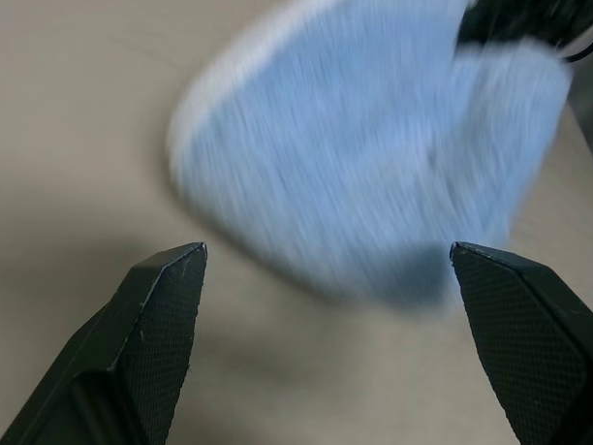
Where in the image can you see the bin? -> I can't see the bin here.
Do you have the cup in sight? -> No.
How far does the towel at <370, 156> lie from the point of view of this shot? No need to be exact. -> 0.13 m.
